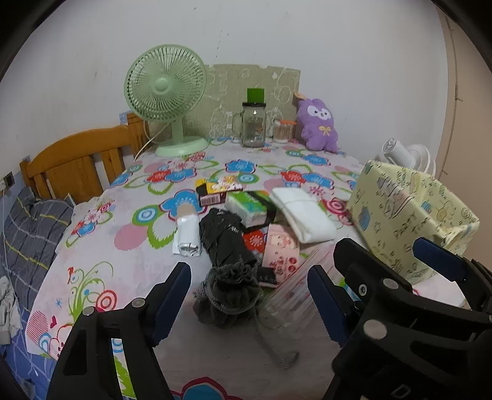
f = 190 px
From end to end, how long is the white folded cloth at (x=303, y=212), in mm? Around 88 mm, longest side.
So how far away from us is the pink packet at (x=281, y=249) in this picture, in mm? It's 211 mm away.
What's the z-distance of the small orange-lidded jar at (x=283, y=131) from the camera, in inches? 23.2 in or so.
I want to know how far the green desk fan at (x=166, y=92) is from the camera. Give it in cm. 35.3 cm, roughly.
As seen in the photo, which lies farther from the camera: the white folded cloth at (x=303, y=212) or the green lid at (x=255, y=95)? The green lid lies farther out.
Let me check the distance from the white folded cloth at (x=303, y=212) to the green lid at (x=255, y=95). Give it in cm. Somewhere around 42.7 cm.
